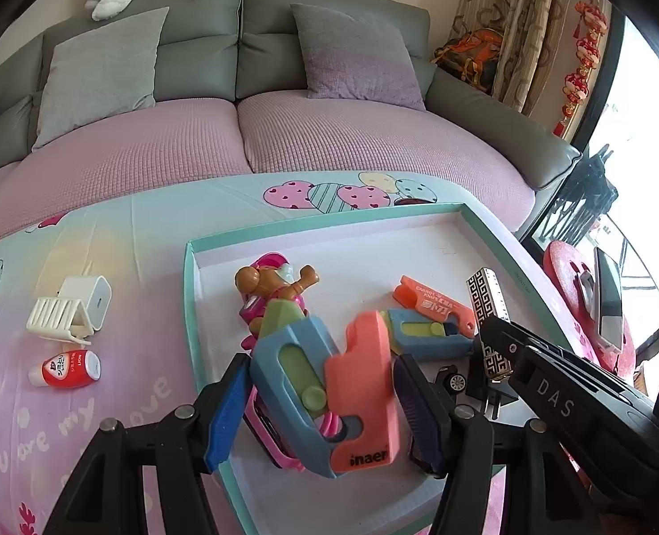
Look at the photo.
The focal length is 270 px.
distance from the white charger seen at <93, 294> to the brown-and-pink figurine seen at <278, 285> is roughly 15cm
From the viewpoint, the teal-rimmed tray seen at <191, 294> is farther than the blue-and-coral toy seen at <323, 383> by approximately 6cm.
The estimated distance from the small black toy car seen at <452, 379> to the blue-and-green toy seen at <425, 339> is 4cm.
distance from the blue-and-coral toy seen at <323, 383> to the orange carrot knife seen at <434, 301> is roughly 12cm
Relative to the camera, the orange carrot knife seen at <434, 301> sits at a depth of 19cm.
Measured in 3D, the distance from the teal-rimmed tray seen at <191, 294> to the surface at <126, 292> is 7cm.
From the lens, the blue-and-green toy seen at <425, 339> is about 17cm away.
In the real scene, the surface at <228, 106> and the surface at <408, 229> are separated by 66cm, point to point.
